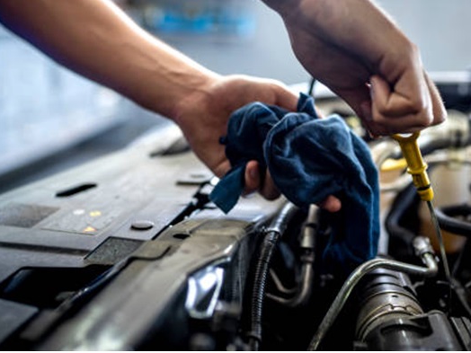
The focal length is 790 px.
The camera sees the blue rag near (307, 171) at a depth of 33.6 in.
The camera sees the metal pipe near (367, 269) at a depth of 31.7 in.
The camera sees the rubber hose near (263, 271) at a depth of 31.5 in.
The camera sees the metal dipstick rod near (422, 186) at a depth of 33.8 in.
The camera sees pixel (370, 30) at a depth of 29.6 in.
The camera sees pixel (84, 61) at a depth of 43.3 in.
